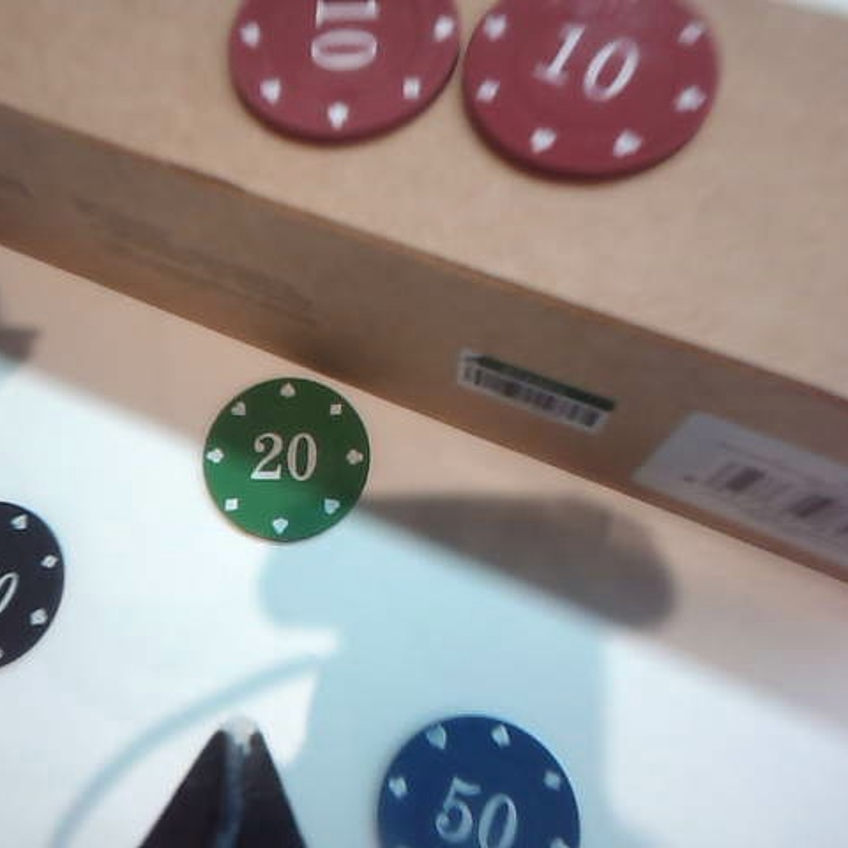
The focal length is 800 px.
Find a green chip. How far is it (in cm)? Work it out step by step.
Position in the image: (288, 442)
Edge pixels: (204, 459), (368, 459)
Span in pixels = 368 - 204 = 164 px
True span ≈ 3.8 cm
Distance = focal length × true span / span in pixels = 800 × 3.8 / 164 = 18.5 cm
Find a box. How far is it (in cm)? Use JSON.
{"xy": [649, 331], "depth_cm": 11.5}
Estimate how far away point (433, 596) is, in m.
0.17
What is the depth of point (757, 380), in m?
0.11
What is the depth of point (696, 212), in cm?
11.8
